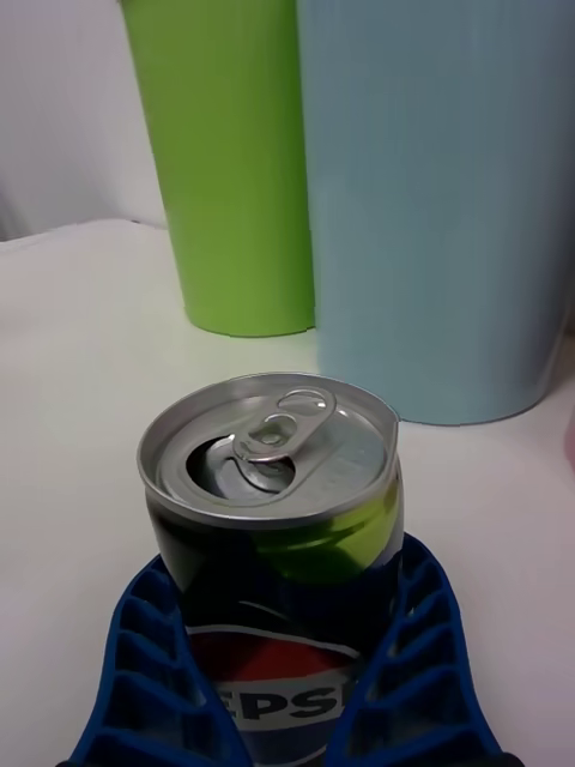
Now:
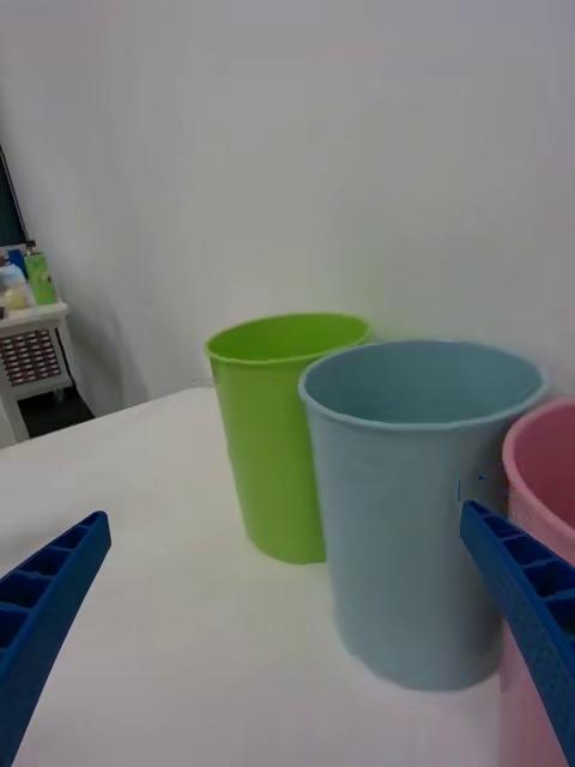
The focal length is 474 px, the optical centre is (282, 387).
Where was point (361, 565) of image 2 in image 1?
[387, 230]
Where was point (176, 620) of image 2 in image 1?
[102, 402]
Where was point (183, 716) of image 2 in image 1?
[126, 490]
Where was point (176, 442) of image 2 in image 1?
[83, 260]
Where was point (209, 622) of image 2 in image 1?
[149, 399]
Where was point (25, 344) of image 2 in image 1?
out of view
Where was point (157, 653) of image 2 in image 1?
[77, 435]
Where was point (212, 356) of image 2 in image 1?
out of view
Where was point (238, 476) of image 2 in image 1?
[176, 220]
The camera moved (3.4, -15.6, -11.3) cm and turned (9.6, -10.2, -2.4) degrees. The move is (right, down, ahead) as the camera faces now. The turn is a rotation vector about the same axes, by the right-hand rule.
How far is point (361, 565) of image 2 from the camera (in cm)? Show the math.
Same point in image 1: (387, 230)
Lens distortion: small
With the camera's turn undone = (387, 230) rotated by (-9.6, 10.2, 2.4) degrees = (479, 314)
Parallax in y = 314 - 565 = -251 px
Pixels from centre = 314 - 387 = -73 px
Depth = (focal length * move down - pixels from centre * move ahead) / parallax = (474 * (-15.6) - (-73) * (-11.3)) / (-251) = (-7394.4 - 824.9) / (-251) = -8219.3 / (-251) = 32.7 cm
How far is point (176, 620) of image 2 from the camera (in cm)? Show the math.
Same point in image 1: (102, 402)
Lens distortion: small
With the camera's turn undone = (102, 402) rotated by (-9.6, 10.2, 2.4) degrees = (189, 474)
Parallax in y = 474 - 620 = -146 px
Pixels from centre = 474 - 387 = 87 px
Depth = (focal length * move down - pixels from centre * move ahead) / parallax = (474 * (-15.6) - 87 * (-11.3)) / (-146) = (-7394.4 - (-983.1)) / (-146) = -6411.3 / (-146) = 43.9 cm
